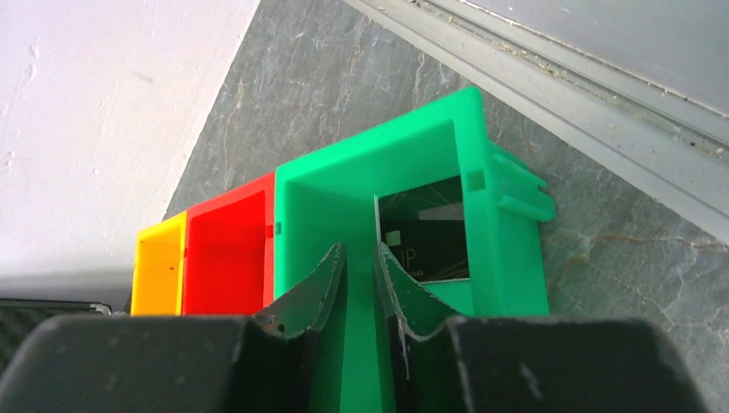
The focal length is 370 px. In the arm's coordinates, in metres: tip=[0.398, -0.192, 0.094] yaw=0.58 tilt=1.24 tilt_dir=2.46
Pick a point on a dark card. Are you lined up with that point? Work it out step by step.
Dark card: pixel (425, 237)
Spot straight below the gripper: (443, 261)
Offset right in the image ≈ -0.011 m
Offset up in the image ≈ 0.014 m
Image right, in the arm's axes = (cos(yaw), sin(yaw)) = (cos(0.58), sin(0.58)) = (0.836, 0.548)
Image up, in the arm's axes = (-sin(yaw), cos(yaw)) = (-0.548, 0.836)
Move = offset right × image right + offset up × image up = -0.011 × (0.836, 0.548) + 0.014 × (-0.548, 0.836) = (-0.017, 0.006) m
Goal = tip + move = (0.398, -0.192) + (-0.017, 0.006) = (0.381, -0.186) m
Length of the move = √((-0.017)² + 0.006²) = 0.018 m
Lined up (within 0.02 m)? 0.018 < 0.02, so yes
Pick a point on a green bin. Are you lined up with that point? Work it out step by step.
Green bin: pixel (507, 249)
Spot straight below the gripper: (443, 261)
Offset right in the image ≈ 0.051 m
Offset up in the image ≈ -0.002 m
Image right, in the arm's axes = (cos(yaw), sin(yaw)) = (cos(0.58), sin(0.58)) = (0.836, 0.548)
Image up, in the arm's axes = (-sin(yaw), cos(yaw)) = (-0.548, 0.836)
Move = offset right × image right + offset up × image up = 0.051 × (0.836, 0.548) + (-0.002) × (-0.548, 0.836) = (0.044, 0.026) m
Goal = tip + move = (0.398, -0.192) + (0.044, 0.026) = (0.442, -0.166) m
Length of the move = √(0.044² + 0.026²) = 0.051 m
Lined up (within 0.02 m)? 0.051 ≥ 0.02, so no
